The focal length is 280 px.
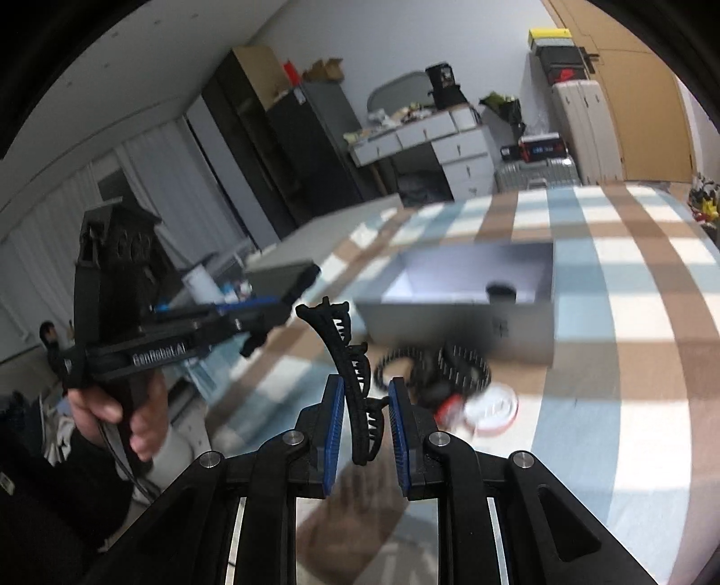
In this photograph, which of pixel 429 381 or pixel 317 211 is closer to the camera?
pixel 429 381

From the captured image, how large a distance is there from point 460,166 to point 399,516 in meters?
1.814

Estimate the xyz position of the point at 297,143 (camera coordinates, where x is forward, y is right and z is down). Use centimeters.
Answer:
(192.0, -57.0, -138.0)

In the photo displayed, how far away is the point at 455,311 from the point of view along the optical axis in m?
0.207

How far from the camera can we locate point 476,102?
1.459 meters

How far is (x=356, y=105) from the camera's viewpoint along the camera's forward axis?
1.904m

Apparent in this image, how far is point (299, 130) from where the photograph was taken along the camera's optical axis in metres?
1.811

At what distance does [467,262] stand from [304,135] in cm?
214.0

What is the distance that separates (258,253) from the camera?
1.068 meters

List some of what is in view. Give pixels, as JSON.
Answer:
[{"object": "table", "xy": [630, 360]}]

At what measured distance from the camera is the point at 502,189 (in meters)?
1.253

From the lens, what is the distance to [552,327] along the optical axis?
0.163 metres

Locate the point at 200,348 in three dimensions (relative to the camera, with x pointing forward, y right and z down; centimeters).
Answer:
(13.5, -9.4, 2.0)

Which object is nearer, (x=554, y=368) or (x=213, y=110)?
(x=554, y=368)

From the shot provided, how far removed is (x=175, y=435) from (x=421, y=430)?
1247mm

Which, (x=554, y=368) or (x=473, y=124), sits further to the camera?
(x=473, y=124)

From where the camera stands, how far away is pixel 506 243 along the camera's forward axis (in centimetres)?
23.9

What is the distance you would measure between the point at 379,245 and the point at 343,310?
44.4 cm
